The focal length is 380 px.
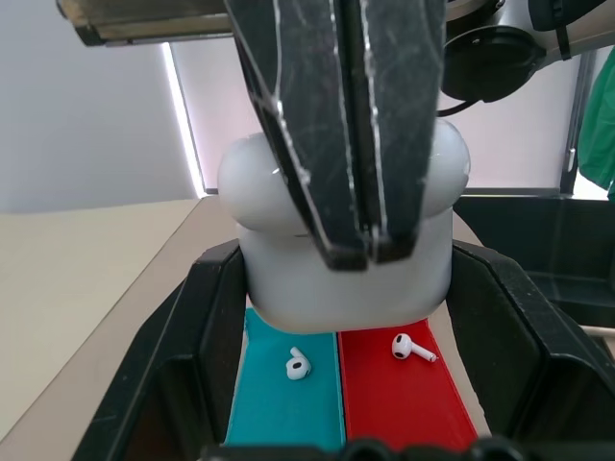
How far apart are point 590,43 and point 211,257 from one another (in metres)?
0.296

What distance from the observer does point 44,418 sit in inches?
10.38

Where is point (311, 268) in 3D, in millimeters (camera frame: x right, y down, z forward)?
(0, 9, 87)

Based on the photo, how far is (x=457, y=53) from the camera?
0.829ft

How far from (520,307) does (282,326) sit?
54 mm

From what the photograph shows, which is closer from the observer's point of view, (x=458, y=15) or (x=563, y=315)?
(x=563, y=315)

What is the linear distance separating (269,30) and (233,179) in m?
0.028

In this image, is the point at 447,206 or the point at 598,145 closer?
the point at 447,206

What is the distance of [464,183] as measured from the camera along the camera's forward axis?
7.6cm

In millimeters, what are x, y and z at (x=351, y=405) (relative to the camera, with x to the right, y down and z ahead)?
(27, 114, 244)

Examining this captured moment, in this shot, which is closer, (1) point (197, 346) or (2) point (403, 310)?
(1) point (197, 346)

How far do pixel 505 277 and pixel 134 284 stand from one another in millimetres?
443

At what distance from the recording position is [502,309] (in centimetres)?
6.9

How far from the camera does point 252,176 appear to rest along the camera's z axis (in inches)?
2.84

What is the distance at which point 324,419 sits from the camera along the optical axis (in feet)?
0.763

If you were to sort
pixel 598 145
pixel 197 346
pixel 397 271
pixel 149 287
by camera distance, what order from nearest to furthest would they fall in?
1. pixel 197 346
2. pixel 397 271
3. pixel 149 287
4. pixel 598 145

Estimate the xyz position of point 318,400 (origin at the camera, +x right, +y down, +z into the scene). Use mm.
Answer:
(5, 112, 247)

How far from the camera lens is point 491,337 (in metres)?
0.073

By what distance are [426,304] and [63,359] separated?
0.351 metres

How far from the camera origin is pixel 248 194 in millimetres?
73

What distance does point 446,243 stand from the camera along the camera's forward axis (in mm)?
87

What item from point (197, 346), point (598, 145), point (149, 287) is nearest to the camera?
point (197, 346)
